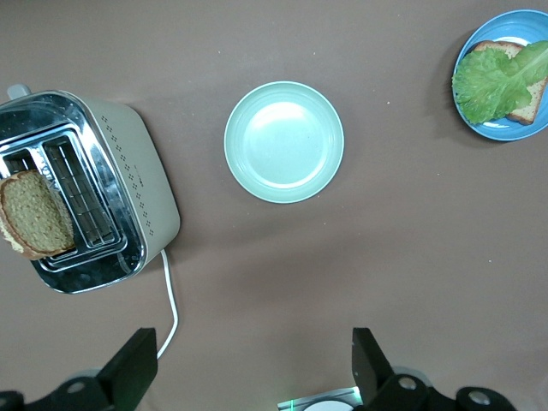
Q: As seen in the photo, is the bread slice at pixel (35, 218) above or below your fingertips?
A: above
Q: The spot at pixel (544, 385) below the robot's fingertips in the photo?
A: yes
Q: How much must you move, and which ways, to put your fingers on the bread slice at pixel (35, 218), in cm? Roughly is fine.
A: left by 28; up by 3; forward by 24
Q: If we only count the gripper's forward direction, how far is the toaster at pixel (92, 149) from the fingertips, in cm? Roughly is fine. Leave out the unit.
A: 24
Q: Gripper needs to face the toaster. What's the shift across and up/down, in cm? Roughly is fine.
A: left by 21; up by 11
